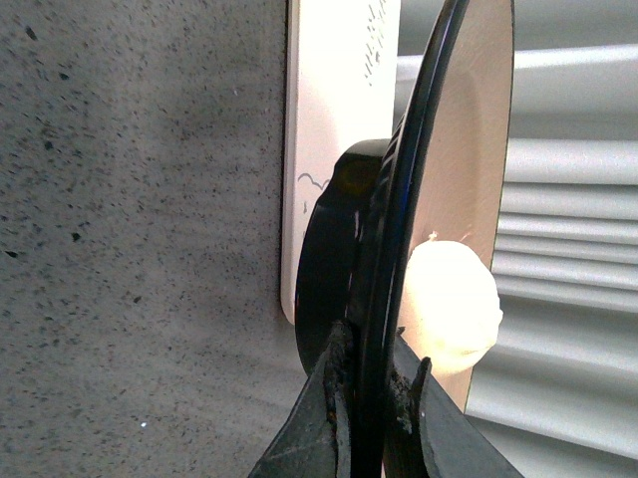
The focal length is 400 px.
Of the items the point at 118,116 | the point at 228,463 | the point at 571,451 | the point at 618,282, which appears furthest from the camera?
the point at 571,451

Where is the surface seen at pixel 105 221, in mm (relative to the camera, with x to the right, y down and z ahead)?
(-89, -9, 163)

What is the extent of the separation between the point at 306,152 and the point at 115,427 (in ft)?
0.755

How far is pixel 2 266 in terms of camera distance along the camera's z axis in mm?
129

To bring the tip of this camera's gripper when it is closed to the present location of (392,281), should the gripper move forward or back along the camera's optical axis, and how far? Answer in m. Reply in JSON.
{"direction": "back", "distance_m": 0.028}

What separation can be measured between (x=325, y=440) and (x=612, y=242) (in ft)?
1.773

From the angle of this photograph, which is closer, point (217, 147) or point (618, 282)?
point (217, 147)

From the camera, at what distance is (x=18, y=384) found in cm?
13.8

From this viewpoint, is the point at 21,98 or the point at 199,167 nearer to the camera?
the point at 21,98

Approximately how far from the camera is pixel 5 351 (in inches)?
5.23

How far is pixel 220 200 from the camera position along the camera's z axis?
235mm

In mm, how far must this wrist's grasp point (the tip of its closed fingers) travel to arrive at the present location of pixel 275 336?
227

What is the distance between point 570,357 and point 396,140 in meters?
0.553

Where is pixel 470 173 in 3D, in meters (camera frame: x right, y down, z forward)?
(0.083, -0.039, 0.218)

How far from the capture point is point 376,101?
49.3 cm

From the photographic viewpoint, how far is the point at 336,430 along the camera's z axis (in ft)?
0.209

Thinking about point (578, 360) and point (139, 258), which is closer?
point (139, 258)

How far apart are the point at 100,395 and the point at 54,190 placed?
0.291 feet

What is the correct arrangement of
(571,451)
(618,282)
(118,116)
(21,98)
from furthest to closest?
(571,451) → (618,282) → (118,116) → (21,98)

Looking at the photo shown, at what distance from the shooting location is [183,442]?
224 millimetres

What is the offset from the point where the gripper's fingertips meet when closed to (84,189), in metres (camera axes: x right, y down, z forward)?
(-0.099, -0.044, 0.053)

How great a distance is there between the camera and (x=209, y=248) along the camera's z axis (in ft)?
0.753

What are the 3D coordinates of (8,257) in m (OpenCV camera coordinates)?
(-0.103, 0.004, 0.131)

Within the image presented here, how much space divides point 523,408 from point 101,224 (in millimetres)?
586

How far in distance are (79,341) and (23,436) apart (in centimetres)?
3.6

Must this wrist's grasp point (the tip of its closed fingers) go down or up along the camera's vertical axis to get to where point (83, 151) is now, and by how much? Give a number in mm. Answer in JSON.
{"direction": "up", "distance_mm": 58}

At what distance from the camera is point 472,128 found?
0.658 feet
